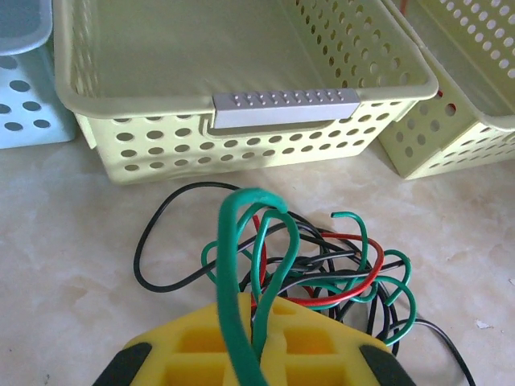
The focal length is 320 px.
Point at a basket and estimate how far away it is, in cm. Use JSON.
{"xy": [159, 76], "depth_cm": 25.5}
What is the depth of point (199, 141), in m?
0.18
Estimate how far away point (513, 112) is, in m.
0.33
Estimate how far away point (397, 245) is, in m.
0.23
